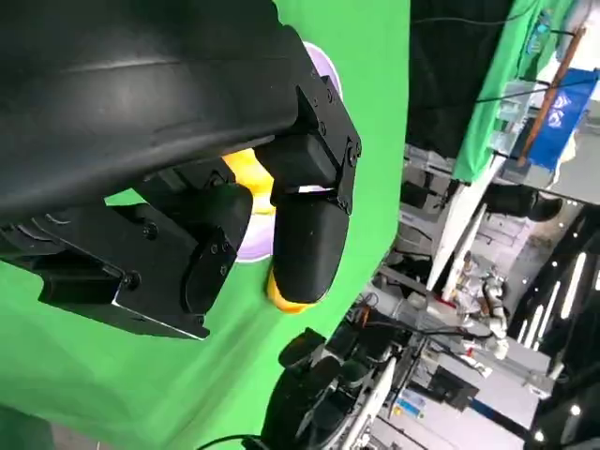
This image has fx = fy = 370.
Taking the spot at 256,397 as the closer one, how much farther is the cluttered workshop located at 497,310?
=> approximately 197cm
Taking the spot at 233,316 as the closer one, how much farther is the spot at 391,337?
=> approximately 242cm
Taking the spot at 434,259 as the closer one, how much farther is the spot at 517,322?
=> approximately 298cm
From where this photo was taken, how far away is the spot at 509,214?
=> approximately 300cm
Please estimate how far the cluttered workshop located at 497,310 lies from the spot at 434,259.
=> approximately 147cm
